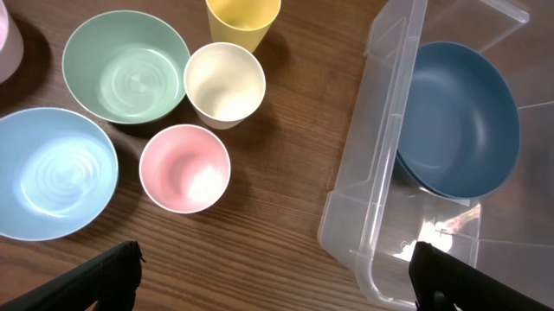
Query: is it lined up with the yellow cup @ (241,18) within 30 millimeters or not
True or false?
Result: False.
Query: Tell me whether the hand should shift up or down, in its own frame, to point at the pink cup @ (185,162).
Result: down
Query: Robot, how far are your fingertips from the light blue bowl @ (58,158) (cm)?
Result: 30.4
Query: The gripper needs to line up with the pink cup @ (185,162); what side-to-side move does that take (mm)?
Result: 103 to the left
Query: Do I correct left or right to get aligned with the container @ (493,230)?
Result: right
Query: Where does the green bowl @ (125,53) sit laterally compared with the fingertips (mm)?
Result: 175 to the left
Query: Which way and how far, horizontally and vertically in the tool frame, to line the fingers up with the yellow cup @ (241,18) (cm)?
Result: 4.7 to the left and 7.3 up
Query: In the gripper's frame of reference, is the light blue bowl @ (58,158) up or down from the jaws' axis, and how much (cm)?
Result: 5.9 down
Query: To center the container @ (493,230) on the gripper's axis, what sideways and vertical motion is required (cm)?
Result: 31.2 to the right and 20.1 down
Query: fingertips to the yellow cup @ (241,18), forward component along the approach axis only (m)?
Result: 0.325
